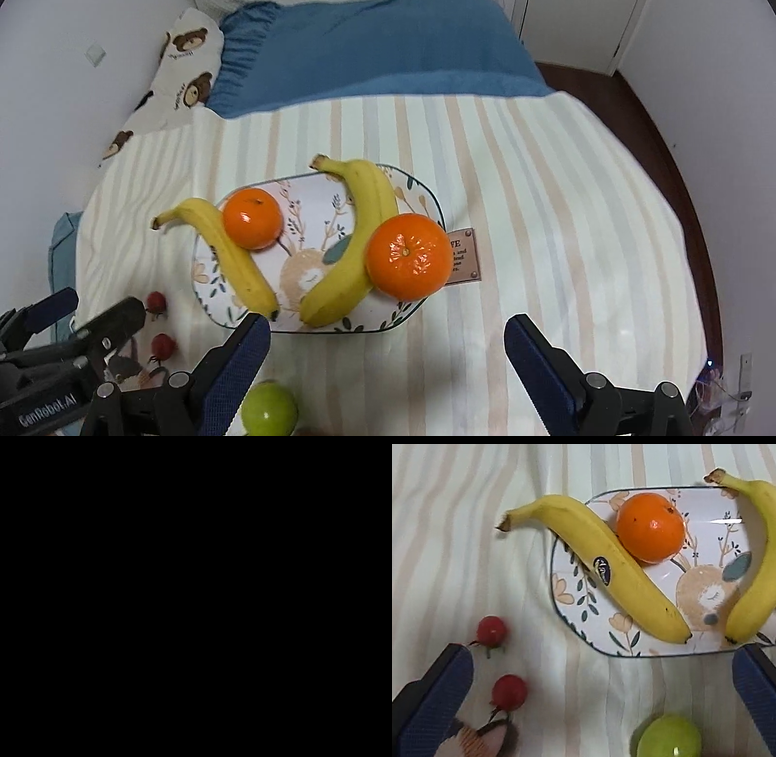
camera-to-pixel x=708, y=481 distance: 28.7 centimetres
the flower-patterned plate @ x=582, y=606 → pixel x=561, y=642 length: 4.3 centimetres
the flower-patterned plate @ x=582, y=606 range from camera: 29.4 centimetres
closest to lens, pixel x=698, y=451 or pixel x=764, y=570: Pixel x=764, y=570
depth at pixel x=428, y=555: 29.3 centimetres
camera range to pixel x=493, y=585: 28.1 centimetres
